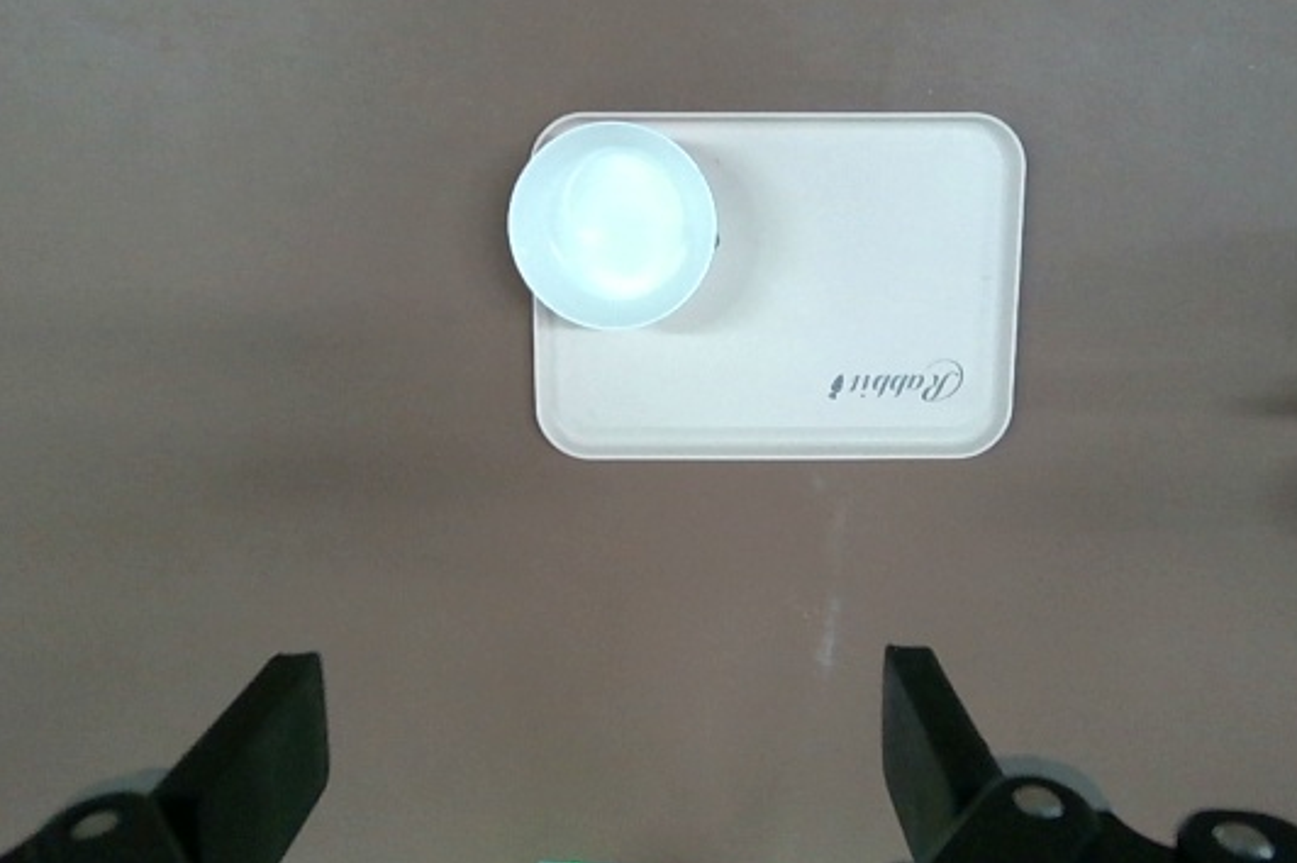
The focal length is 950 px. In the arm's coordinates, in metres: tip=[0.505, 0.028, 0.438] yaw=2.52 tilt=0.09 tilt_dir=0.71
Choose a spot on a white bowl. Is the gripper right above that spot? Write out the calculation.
White bowl: pixel (608, 203)
Going straight down, the gripper lands at: (665, 297)
Offset right in the picture ≈ -0.033 m
Offset up in the picture ≈ 0.055 m
Picture right, in the arm's axes = (cos(yaw), sin(yaw)) = (cos(2.52), sin(2.52)) = (-0.813, 0.582)
Picture up, in the arm's axes = (-sin(yaw), cos(yaw)) = (-0.582, -0.813)
Move = offset right * picture right + offset up * picture up = -0.033 * (-0.813, 0.582) + 0.055 * (-0.582, -0.813) = (-0.005, -0.064) m
Target = tip + move = (0.505, 0.028) + (-0.005, -0.064) = (0.500, -0.036) m
Distance to move = sqrt((-0.005)^2 + (-0.064)^2) = 0.064 m
Lined up (within 0.02 m)? 0.064 >= 0.02, so no
